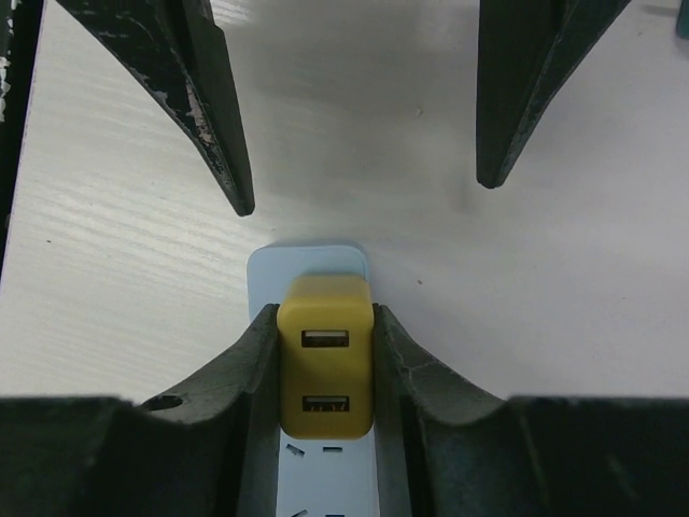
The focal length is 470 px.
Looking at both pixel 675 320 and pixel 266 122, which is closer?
pixel 266 122

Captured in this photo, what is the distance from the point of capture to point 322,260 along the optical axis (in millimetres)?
164

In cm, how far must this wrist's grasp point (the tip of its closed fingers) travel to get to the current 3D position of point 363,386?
3.3

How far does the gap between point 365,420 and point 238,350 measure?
4.3 centimetres

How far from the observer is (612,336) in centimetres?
20.8

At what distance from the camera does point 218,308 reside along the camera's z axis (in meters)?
0.20

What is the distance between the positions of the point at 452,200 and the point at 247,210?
87mm

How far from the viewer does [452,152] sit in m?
0.19

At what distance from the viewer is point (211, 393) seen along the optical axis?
78mm

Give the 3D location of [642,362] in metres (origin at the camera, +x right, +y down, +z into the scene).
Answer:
(0.134, 0.047, 0.211)

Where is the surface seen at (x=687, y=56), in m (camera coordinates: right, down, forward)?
(0.137, -0.080, 0.188)

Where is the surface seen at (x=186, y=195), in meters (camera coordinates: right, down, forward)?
(-0.065, -0.026, 0.189)

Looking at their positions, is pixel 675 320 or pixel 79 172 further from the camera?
pixel 675 320

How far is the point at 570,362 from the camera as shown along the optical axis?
20.9 centimetres

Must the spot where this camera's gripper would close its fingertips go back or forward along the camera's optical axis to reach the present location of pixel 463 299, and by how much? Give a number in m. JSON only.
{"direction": "forward", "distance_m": 0.053}

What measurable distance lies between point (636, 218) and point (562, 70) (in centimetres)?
11.1

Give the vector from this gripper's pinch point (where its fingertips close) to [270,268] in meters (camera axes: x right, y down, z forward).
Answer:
(-0.021, -0.014, 0.014)

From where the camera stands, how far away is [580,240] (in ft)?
0.66

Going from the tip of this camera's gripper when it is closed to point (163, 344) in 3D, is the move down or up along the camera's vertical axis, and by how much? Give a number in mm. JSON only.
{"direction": "down", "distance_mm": 20}

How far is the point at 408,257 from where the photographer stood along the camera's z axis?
0.648ft

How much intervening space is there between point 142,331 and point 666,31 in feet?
0.81

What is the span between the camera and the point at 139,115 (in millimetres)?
183

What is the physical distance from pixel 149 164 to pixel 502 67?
0.446ft

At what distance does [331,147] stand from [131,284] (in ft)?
0.33
